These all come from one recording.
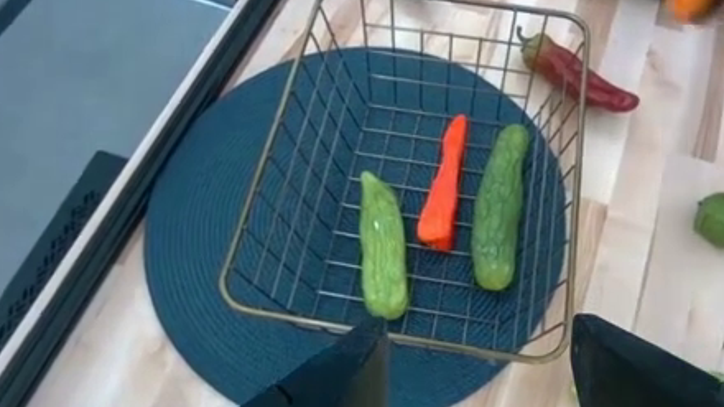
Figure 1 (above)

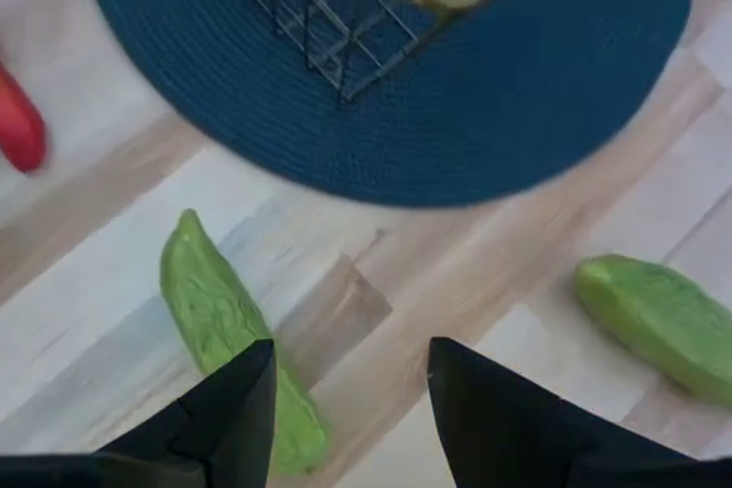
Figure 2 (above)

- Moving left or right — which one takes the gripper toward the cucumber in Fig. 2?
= right
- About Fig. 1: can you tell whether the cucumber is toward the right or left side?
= right
